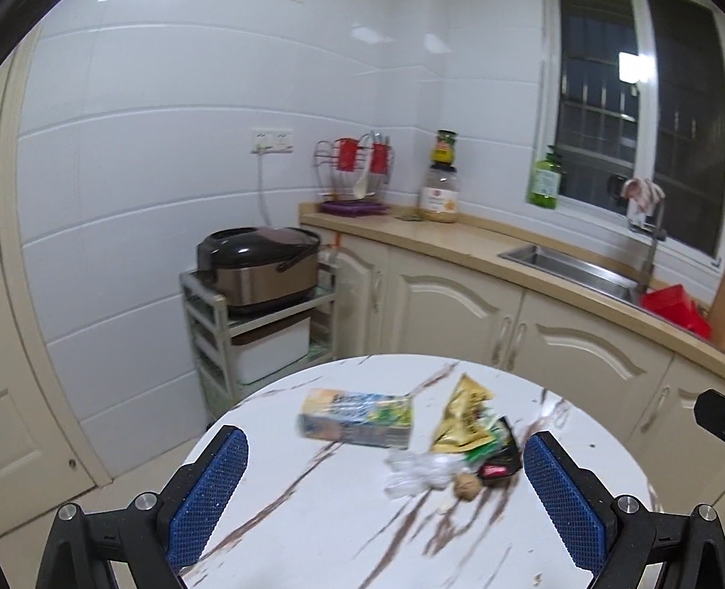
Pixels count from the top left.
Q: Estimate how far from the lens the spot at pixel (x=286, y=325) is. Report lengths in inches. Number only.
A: 41.9
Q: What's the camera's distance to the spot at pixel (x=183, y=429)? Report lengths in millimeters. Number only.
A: 1130
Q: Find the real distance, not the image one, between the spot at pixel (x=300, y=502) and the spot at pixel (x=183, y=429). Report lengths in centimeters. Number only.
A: 110.7
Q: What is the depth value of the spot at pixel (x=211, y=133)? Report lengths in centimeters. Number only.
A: 93.1
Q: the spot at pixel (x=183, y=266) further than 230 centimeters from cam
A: no
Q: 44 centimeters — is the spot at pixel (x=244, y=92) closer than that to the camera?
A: no
